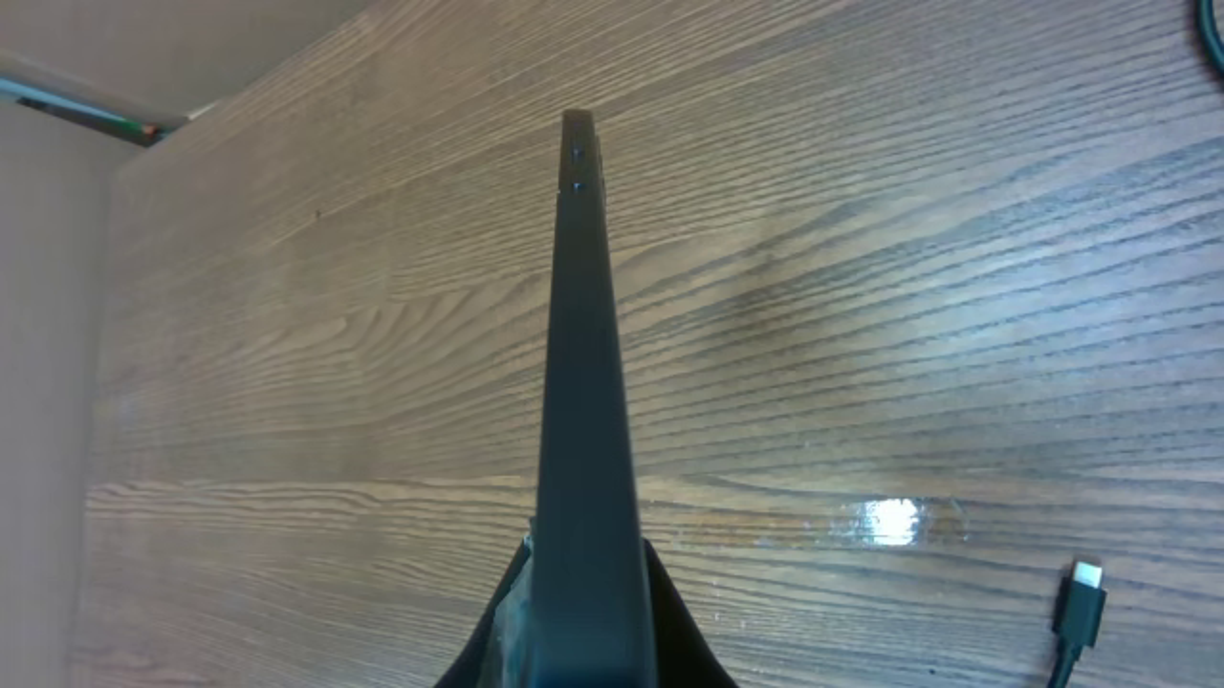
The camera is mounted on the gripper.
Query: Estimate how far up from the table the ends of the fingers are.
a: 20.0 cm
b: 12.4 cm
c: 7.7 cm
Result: a
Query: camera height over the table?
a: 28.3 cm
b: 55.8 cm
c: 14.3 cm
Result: a
